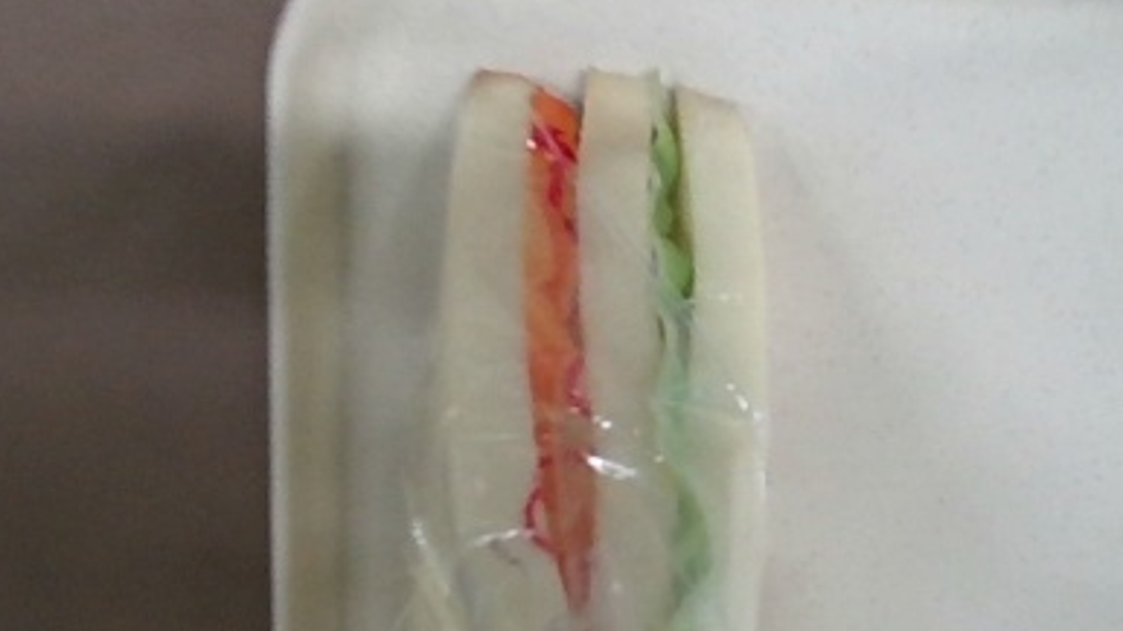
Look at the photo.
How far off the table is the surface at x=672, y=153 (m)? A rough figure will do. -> 0.02 m
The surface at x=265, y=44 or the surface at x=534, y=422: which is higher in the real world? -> the surface at x=534, y=422
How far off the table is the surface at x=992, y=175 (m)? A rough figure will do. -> 0.00 m
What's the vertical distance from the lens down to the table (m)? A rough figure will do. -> 0.21 m
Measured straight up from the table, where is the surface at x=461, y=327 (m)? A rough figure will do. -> 0.06 m
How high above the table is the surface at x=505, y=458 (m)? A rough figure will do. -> 0.07 m
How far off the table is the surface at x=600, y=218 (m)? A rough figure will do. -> 0.04 m
